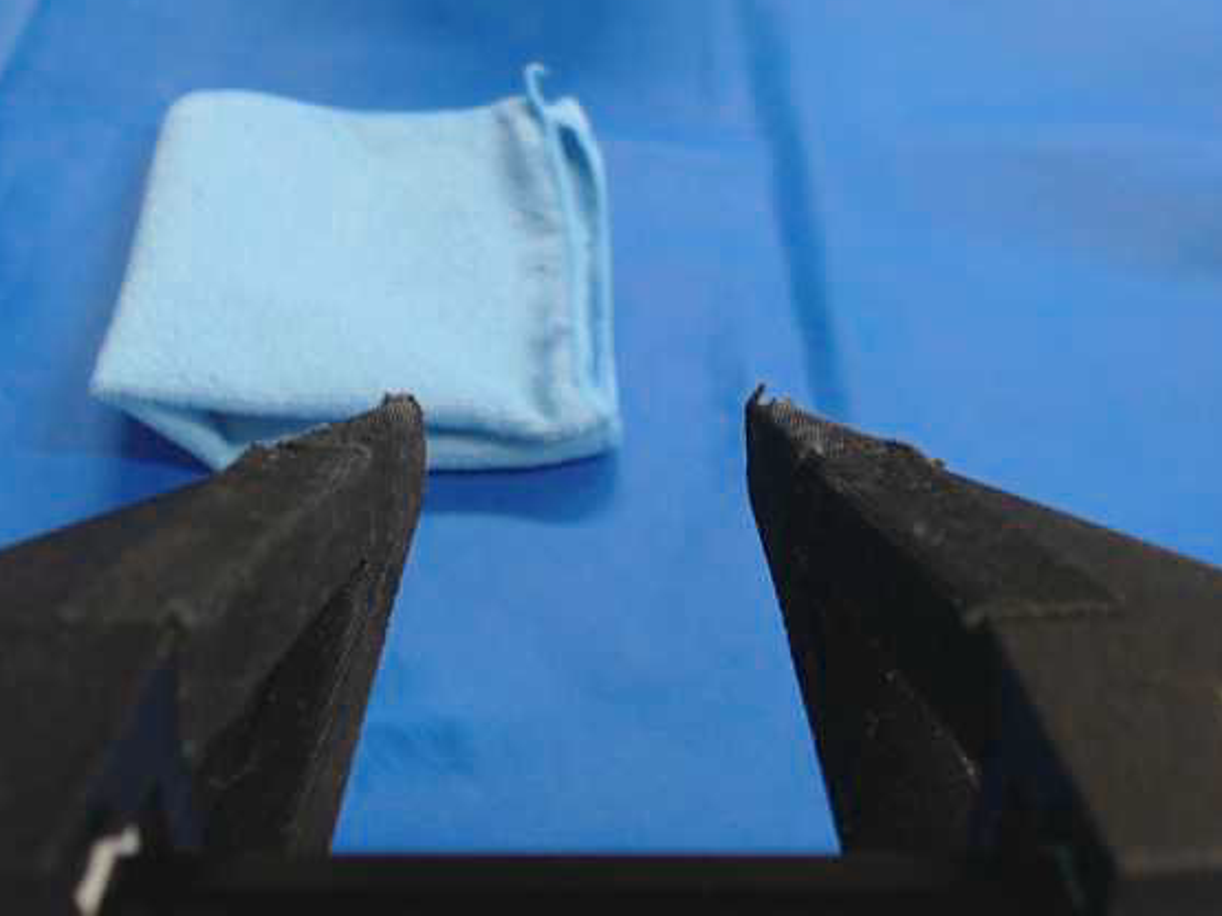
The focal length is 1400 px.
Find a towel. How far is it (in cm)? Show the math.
Location: (331, 260)
Edge pixels: (123, 290), (608, 261)
Size in pixels = √((608 − 123)² + (290 − 261)²) = 486 px
Physical size ≈ 14.7 cm
Depth = focal length × physical size / size in pixels = 1400 × 14.7 / 486 = 42.3 cm
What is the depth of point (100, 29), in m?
0.519
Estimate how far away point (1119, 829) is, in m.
0.085
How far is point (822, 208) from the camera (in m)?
0.475
